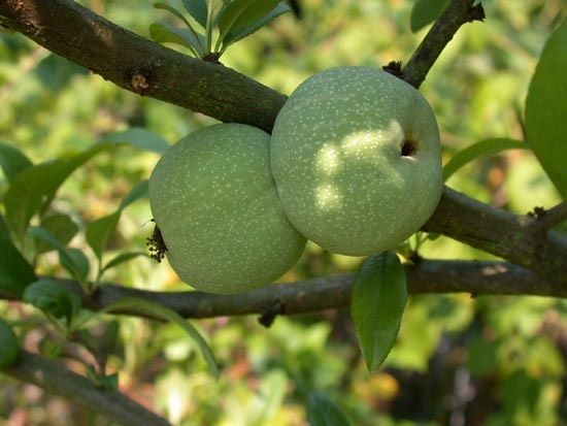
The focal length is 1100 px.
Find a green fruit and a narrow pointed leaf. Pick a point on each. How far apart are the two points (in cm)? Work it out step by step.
Green fruit: pixel (356, 160), depth ≈ 32.5 cm
Narrow pointed leaf: pixel (378, 305), depth ≈ 34.8 cm
Difference across the image ≈ 4.6 cm
Depth difference = 34.8 − 32.5 = 2.3 cm
Total distance = √(difference across the image² + depth difference²) = √(4.6² + 2.3²) = 5.1 cm
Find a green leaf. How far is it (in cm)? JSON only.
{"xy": [58, 171], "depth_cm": 43.1}
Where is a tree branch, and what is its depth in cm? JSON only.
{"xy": [334, 289], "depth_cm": 40.2}
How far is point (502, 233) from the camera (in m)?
0.353
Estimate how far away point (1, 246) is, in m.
0.404
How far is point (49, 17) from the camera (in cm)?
30.8
